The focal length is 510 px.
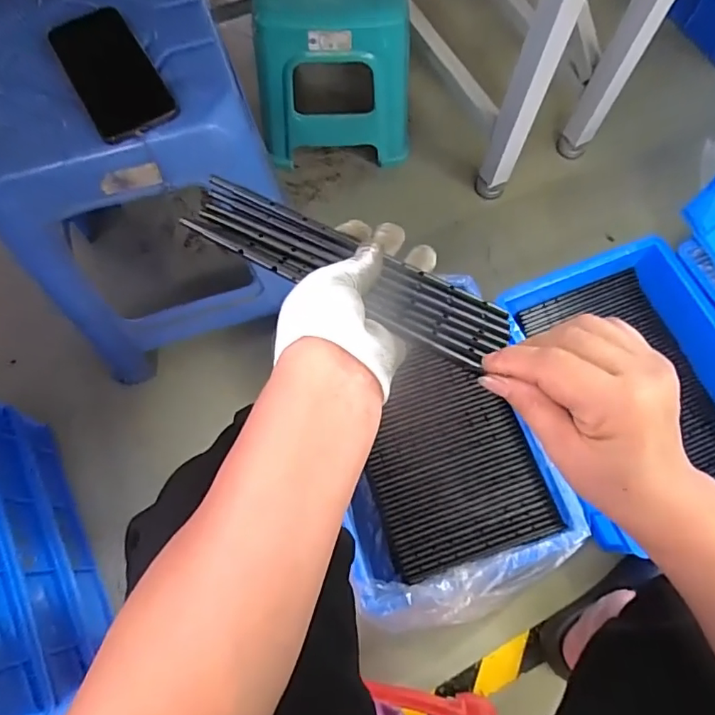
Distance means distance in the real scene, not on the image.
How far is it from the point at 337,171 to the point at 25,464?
0.721 m

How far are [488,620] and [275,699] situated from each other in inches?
20.96

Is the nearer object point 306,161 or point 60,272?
point 60,272

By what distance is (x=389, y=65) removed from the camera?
816 mm

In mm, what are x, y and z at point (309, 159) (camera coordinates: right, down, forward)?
(-95, -391, 1016)

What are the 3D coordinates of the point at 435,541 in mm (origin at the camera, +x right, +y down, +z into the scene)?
(105, 247, 691)

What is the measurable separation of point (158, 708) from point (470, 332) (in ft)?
0.870

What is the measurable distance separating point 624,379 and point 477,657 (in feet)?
2.010

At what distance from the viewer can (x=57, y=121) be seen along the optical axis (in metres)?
0.484

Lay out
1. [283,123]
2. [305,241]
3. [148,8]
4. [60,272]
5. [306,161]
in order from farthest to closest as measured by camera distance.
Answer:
[306,161] > [283,123] > [60,272] > [148,8] > [305,241]

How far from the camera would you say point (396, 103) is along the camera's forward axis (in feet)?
2.884

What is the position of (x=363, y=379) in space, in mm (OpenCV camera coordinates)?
(3, 12, 277)

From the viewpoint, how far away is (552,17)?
0.655 m

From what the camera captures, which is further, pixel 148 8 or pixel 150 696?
pixel 148 8

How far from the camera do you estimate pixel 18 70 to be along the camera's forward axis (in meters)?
0.508

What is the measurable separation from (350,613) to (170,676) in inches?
6.99

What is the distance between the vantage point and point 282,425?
26.0 cm

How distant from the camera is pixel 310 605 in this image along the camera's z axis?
279mm

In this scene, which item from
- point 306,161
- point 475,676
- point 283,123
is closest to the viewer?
point 475,676

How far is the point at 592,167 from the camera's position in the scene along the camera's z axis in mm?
1012

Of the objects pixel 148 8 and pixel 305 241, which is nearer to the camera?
pixel 305 241

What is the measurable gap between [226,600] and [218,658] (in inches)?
1.00

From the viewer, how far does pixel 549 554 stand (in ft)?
2.186
